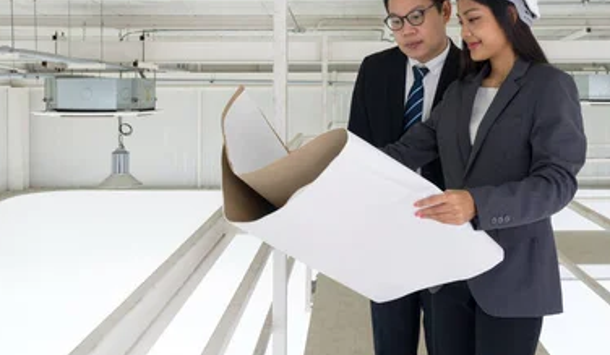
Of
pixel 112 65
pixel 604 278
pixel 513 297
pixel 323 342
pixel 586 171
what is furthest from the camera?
pixel 586 171

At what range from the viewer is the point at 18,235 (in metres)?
9.62

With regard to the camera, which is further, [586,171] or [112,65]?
[586,171]

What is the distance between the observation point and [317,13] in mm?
7103

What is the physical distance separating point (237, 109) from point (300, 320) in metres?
5.43

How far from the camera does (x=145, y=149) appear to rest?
13267mm

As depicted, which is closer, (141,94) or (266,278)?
(141,94)

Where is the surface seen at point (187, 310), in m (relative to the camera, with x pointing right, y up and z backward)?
(-1.22, -1.39, -6.69)

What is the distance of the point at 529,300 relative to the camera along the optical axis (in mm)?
1165

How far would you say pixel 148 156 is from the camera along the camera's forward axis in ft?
43.6

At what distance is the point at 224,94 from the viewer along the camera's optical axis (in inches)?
511

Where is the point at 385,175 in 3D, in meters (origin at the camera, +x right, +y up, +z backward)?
(0.12, 0.00, -0.88)

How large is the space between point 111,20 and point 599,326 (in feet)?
20.5

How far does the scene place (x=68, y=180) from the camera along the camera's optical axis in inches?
531

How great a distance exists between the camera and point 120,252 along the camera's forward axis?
865 cm

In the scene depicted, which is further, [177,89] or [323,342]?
[177,89]

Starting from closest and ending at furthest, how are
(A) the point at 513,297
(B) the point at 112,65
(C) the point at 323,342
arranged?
(A) the point at 513,297, (C) the point at 323,342, (B) the point at 112,65

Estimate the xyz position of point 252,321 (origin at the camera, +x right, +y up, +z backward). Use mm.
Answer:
(-527, -1468, -6459)

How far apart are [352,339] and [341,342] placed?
2.5 inches

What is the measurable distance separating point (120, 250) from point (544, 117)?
8263 millimetres

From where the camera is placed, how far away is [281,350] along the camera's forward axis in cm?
160

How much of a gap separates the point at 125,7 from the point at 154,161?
6.63 meters

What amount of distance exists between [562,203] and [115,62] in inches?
243
